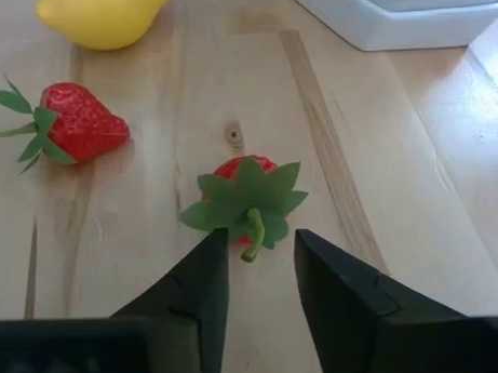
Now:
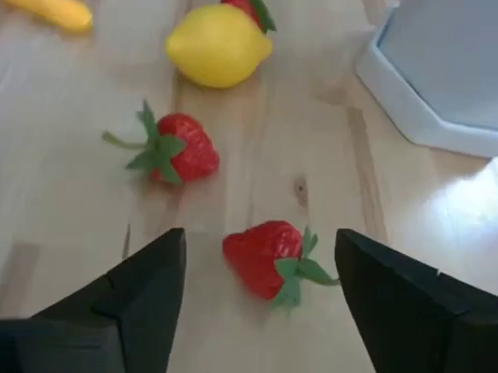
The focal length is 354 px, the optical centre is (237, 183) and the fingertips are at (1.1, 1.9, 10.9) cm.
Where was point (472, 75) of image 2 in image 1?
out of view
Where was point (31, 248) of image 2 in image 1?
out of view
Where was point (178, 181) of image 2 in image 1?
[71, 159]
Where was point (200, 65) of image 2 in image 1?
[86, 28]
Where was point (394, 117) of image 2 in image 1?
[335, 26]
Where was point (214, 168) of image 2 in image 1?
[125, 135]
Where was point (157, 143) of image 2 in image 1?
[36, 122]
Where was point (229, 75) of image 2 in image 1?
[126, 30]
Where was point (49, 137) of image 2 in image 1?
out of view
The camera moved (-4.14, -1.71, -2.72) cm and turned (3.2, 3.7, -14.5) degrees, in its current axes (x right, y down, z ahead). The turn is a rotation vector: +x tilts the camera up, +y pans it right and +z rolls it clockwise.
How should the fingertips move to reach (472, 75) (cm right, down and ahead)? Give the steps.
Match in image 1: out of view, so can't triangulate
Estimated depth ~ 18.7 cm
Right of the camera ~ 12.6 cm
Down from the camera ~ -5.8 cm
From the fingertips = (right, down, depth) - fingertips = (12.6, -5.8, 18.7) - (1.1, 1.9, 10.9) = (11.5, -7.7, 7.8) cm
If I closed now, would that point be between the fingertips? no
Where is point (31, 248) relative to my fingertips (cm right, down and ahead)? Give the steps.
Match in image 1: out of view, so can't triangulate
Estimated depth ~ 14.4 cm
Right of the camera = (x - centre x) * depth / focal length = (31 - 237) * 14.4 / 354 = -8.4 cm
Down from the camera = (y - centre y) * depth / focal length = (248 - 183) * 14.4 / 354 = 2.6 cm
From the fingertips = (right, down, depth) - fingertips = (-8.4, 2.6, 14.4) - (1.1, 1.9, 10.9) = (-9.5, 0.7, 3.5) cm
If I closed now, would that point be between the fingertips? no
